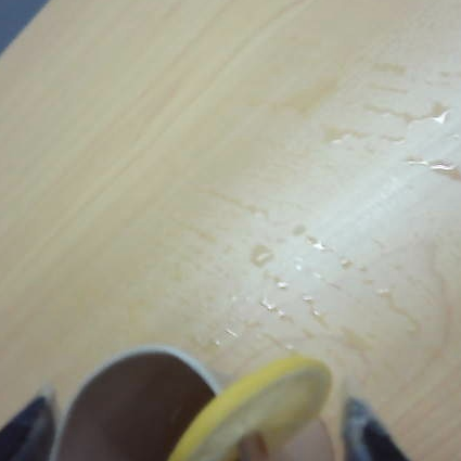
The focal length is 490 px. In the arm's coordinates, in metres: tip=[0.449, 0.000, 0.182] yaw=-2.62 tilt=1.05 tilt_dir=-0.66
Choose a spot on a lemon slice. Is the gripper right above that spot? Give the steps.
Lemon slice: at (255, 413)
Going straight down, the gripper lands at: (300, 427)
Gap right in the picture ≈ -0.005 m
Gap up in the picture ≈ 0.003 m
Picture right, in the arm's axes = (cos(yaw), sin(yaw)) = (cos(-2.62), sin(-2.62)) = (-0.867, -0.498)
Picture up, in the arm's axes = (-sin(yaw), cos(yaw)) = (0.498, -0.867)
Move = gap right × picture right + gap up × picture up = -0.005 × (-0.867, -0.498) + 0.003 × (0.498, -0.867) = (0.006, 0.000) m
Target = tip + move = (0.449, 0.000) + (0.006, 0.000) = (0.455, 0.000) m
Distance to move = √(0.006² + 0.000²) = 0.006 m
Lined up (within 0.02 m)? 0.006 < 0.02, so yes
